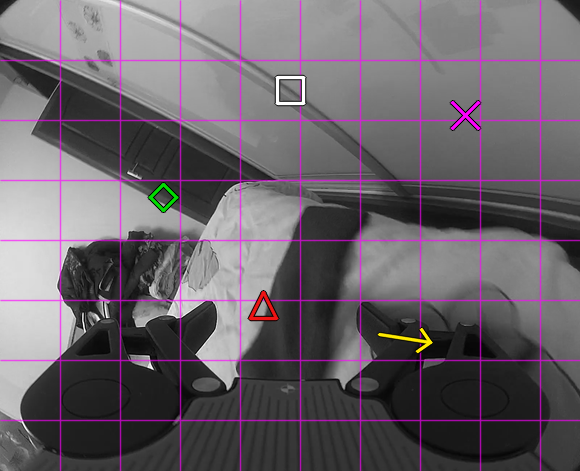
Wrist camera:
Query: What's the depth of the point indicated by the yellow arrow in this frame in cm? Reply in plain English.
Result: Depth: 7.9 cm.
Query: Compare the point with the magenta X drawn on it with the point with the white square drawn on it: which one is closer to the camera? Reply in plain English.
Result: The point with the magenta X drawn on it is nearer the lens.
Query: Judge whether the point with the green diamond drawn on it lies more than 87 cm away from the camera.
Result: yes
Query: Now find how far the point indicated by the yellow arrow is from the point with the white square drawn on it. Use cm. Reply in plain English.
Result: It comes to 51.8 cm.
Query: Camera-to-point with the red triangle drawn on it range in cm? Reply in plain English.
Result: Somewhere near 26.1 cm.
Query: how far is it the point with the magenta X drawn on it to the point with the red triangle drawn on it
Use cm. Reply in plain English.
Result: Just about 37.3 cm.
